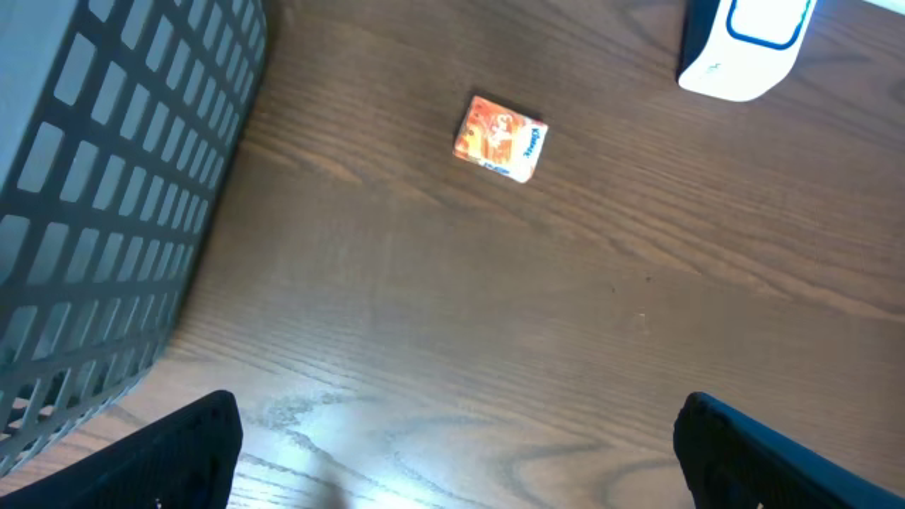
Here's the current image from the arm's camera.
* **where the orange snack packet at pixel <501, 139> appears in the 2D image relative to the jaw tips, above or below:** above
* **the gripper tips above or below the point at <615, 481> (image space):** above
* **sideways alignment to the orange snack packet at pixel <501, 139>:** 4 cm to the right
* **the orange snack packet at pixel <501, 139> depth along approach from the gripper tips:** 35 cm
